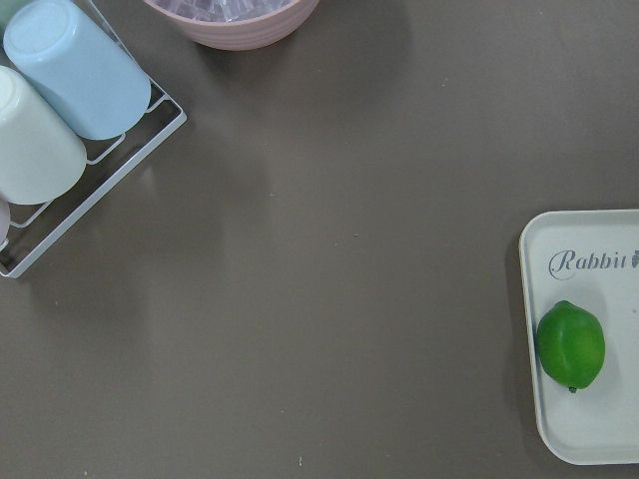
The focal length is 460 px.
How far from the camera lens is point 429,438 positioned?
40.6cm

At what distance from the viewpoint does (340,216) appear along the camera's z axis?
440mm

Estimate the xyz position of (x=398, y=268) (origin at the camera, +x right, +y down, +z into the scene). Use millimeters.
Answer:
(73, 25, 431)

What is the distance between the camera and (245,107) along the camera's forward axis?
45.9 centimetres

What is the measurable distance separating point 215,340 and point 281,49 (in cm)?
29.4

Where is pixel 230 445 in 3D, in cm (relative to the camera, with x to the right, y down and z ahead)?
(-7.8, 17.7, 40.5)

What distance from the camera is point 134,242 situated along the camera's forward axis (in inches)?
17.15

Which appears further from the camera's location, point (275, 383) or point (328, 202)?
point (328, 202)

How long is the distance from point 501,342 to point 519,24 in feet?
1.056

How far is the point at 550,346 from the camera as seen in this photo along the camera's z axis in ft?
1.257

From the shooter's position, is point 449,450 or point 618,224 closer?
point 449,450

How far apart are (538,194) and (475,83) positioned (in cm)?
12.6

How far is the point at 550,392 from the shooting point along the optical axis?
41.1 centimetres

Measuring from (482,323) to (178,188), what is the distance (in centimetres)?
31.1

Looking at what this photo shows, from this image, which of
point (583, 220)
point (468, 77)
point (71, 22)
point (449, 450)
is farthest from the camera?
point (468, 77)

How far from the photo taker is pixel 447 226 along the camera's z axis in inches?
17.26

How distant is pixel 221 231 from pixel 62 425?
220 mm

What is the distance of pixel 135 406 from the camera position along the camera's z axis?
0.410 metres

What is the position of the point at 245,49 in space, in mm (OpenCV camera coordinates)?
(-70, -180, 434)

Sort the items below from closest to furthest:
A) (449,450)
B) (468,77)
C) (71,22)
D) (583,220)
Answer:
1. (71,22)
2. (449,450)
3. (583,220)
4. (468,77)

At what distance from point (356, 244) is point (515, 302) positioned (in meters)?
0.155

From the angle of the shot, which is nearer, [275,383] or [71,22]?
[71,22]

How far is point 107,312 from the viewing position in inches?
16.72
